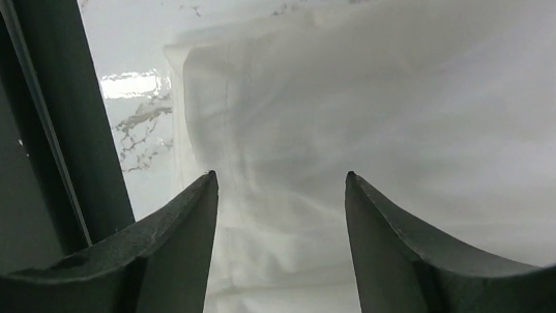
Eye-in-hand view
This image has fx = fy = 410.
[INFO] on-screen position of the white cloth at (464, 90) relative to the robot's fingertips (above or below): above
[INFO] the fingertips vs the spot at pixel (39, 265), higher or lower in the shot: higher
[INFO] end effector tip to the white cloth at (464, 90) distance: 8.3 centimetres
